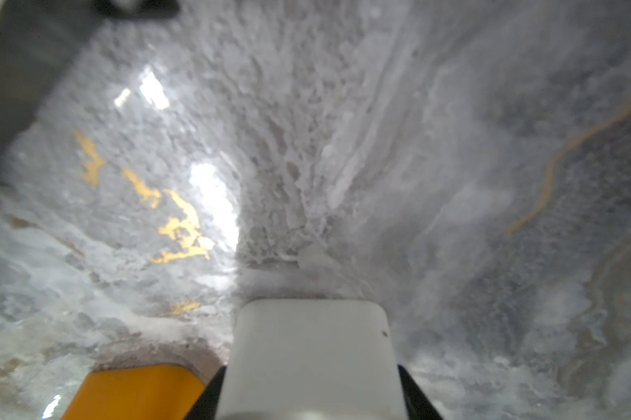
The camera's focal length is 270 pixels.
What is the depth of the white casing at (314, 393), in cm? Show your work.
True size ≈ 4.5 cm
Edges: (220, 393), (402, 393)
Size in the image = 402 - 220 = 182 px
Distance from the camera = focal length · true size / size in the image = 270 · 4.5 / 182 = 6.7 cm
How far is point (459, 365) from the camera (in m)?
0.100
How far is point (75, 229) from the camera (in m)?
0.070
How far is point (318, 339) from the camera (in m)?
0.075
